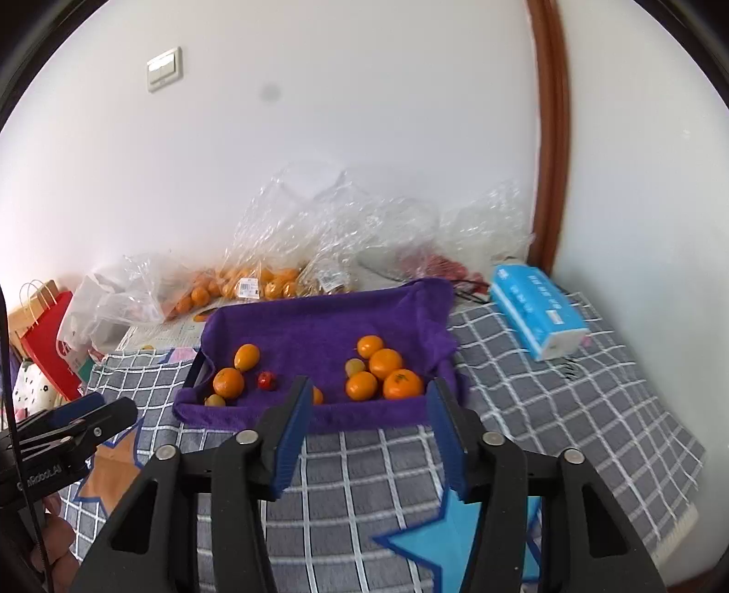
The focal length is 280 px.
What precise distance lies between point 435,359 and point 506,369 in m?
0.096

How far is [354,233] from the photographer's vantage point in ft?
1.429

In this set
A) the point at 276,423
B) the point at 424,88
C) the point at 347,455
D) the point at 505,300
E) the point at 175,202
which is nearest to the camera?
the point at 276,423

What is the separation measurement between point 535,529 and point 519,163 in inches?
25.01

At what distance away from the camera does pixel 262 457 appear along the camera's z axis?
0.211 feet

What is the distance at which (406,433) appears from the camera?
268 millimetres

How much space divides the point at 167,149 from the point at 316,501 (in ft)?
2.119

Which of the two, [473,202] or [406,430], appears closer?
[406,430]

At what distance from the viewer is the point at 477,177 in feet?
1.697

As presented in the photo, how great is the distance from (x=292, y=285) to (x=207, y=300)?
0.188m

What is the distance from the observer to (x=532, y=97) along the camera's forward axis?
0.418 m

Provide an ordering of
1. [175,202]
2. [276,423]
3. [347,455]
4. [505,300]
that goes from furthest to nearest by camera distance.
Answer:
[175,202] > [505,300] > [347,455] > [276,423]

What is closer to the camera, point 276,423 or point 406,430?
point 276,423

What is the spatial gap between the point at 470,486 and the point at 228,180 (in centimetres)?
58.5

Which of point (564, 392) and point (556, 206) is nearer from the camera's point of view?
point (564, 392)

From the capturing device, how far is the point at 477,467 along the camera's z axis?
65 millimetres

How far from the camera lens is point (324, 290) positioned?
0.469 meters

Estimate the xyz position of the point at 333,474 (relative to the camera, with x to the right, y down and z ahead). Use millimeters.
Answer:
(-30, 171, 233)

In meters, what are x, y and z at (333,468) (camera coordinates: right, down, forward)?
(-0.032, 0.168, 0.241)

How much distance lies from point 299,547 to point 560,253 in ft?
2.317

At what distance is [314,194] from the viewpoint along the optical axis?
1.676 feet

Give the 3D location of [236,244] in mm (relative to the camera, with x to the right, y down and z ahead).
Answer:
(-236, -97, 478)

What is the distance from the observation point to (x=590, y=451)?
19.6 cm
